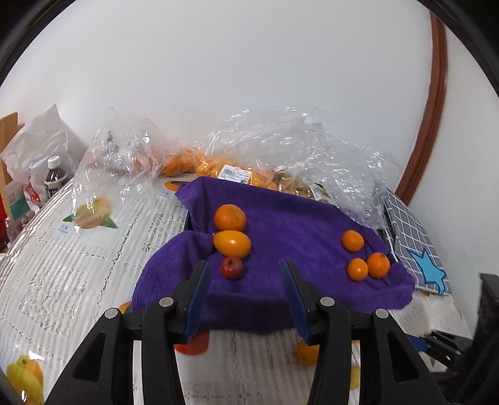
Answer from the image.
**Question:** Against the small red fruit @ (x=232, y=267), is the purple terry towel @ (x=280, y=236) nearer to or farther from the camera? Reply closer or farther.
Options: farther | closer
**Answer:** farther

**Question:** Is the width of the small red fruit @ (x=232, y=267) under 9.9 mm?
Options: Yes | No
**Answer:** No

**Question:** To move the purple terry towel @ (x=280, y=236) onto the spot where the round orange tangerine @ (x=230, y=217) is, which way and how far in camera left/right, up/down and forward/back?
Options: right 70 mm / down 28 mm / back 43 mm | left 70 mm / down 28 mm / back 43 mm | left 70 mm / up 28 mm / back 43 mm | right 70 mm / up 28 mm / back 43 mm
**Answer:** left 70 mm / up 28 mm / back 43 mm

